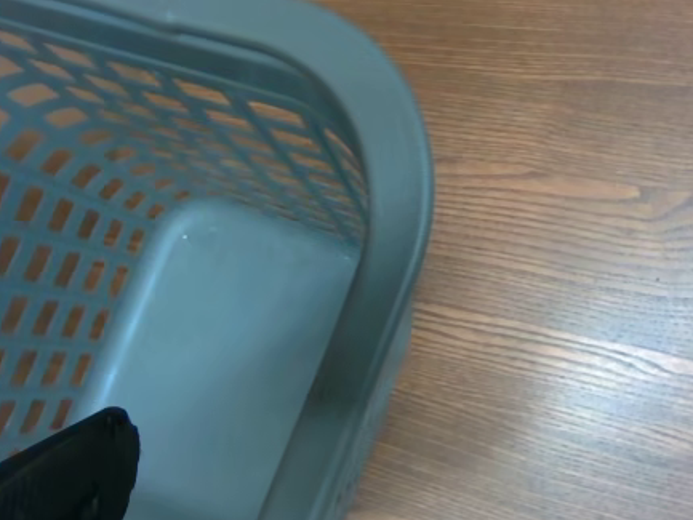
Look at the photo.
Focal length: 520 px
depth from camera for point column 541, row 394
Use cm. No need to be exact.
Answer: 37 cm.
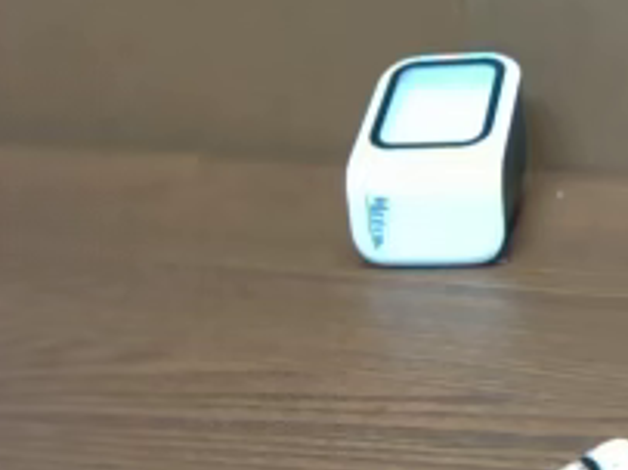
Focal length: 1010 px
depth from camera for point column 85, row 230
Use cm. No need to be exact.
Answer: 72 cm.
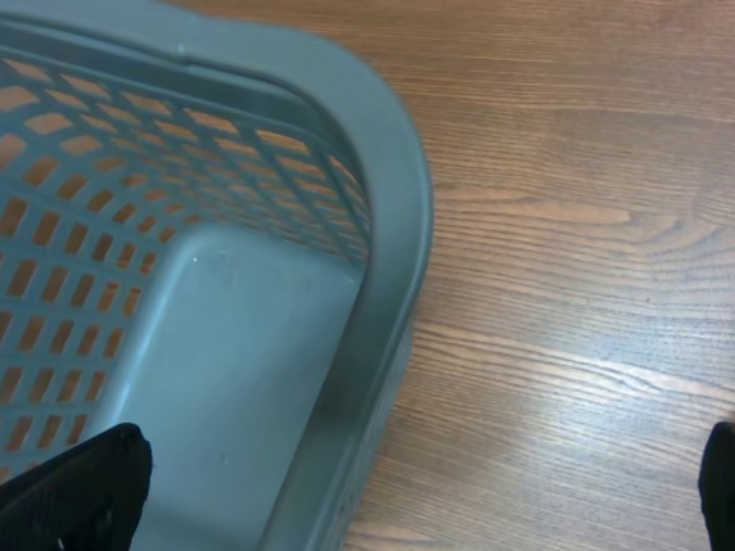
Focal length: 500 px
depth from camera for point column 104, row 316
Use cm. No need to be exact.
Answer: 42 cm.
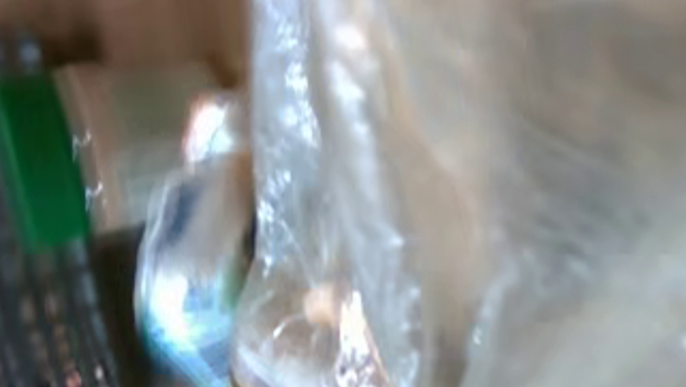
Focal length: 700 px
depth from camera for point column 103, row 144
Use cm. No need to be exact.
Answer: 27 cm.
